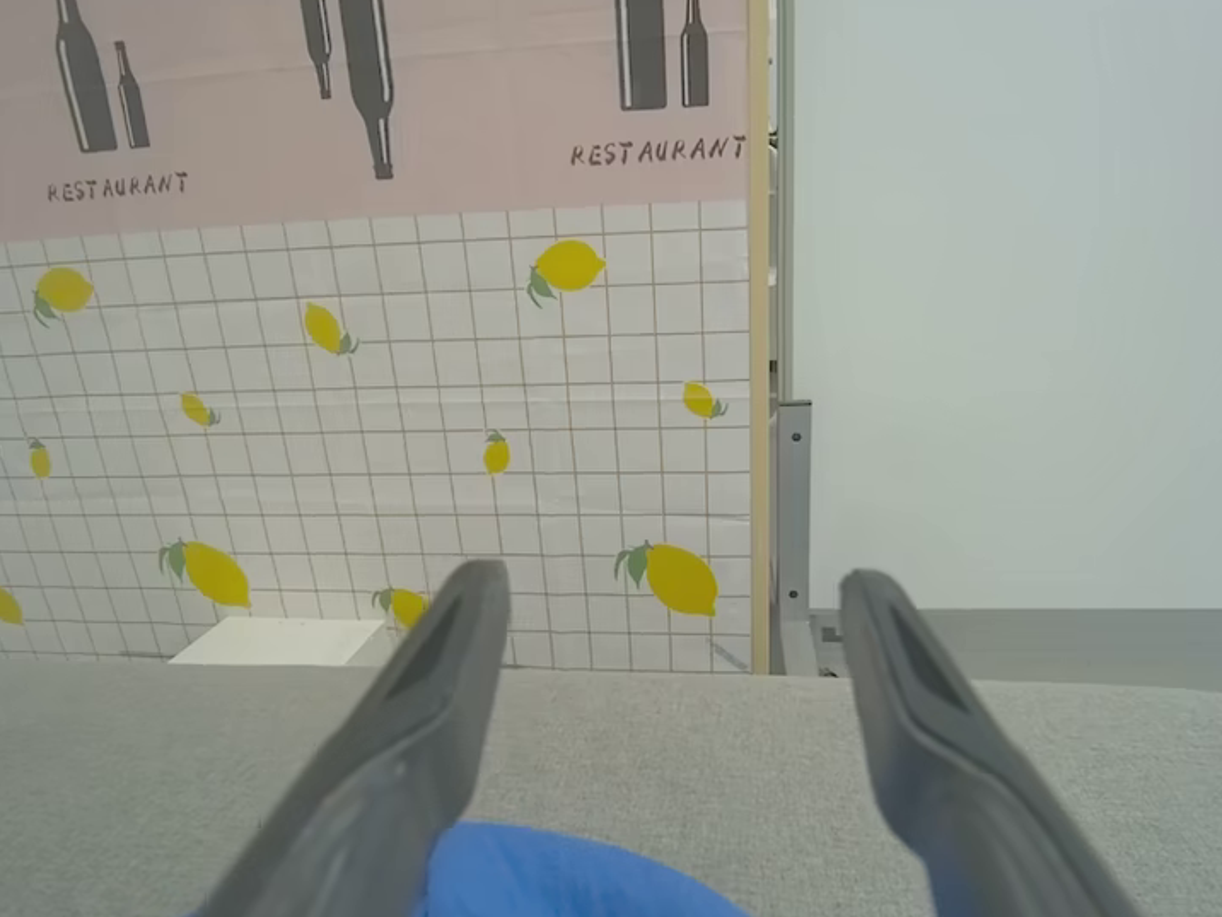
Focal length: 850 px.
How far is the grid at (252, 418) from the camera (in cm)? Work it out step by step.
Real span ≈ 47.4 cm
Edges: (247, 227), (259, 614)
Span in pixels = √((259 - 247)² + (614 - 227)²) = 387 px
Depth = focal length × real span / span in pixels = 850 × 47.4 / 387 = 104.1 cm
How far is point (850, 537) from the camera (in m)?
1.111
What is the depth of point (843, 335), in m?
1.027
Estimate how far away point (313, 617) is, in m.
1.075
